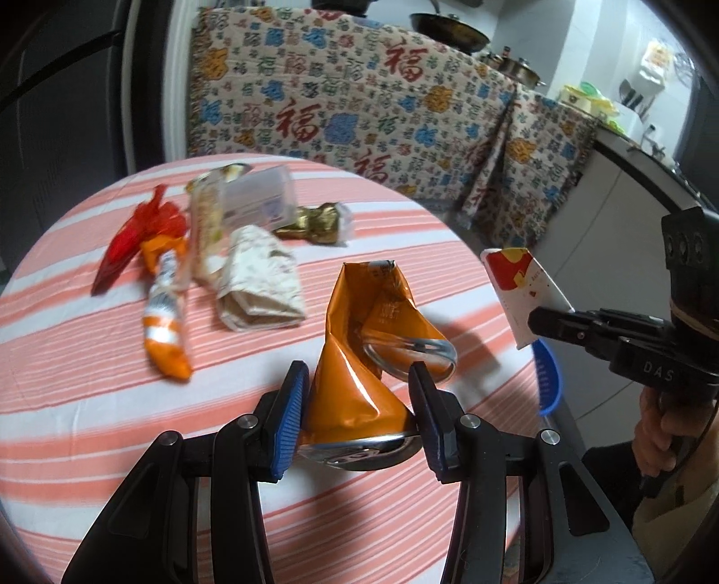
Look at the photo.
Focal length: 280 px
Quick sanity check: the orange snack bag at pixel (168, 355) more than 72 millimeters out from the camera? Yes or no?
Yes.
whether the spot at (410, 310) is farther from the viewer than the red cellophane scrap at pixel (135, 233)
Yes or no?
No.
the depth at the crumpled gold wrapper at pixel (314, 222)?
285 millimeters.
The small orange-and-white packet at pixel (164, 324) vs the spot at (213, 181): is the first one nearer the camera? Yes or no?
Yes.
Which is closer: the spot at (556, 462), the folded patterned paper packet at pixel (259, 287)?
The spot at (556, 462).
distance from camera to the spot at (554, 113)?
552 millimeters.
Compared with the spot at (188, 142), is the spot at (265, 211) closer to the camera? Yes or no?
Yes.
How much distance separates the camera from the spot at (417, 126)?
697 millimeters.
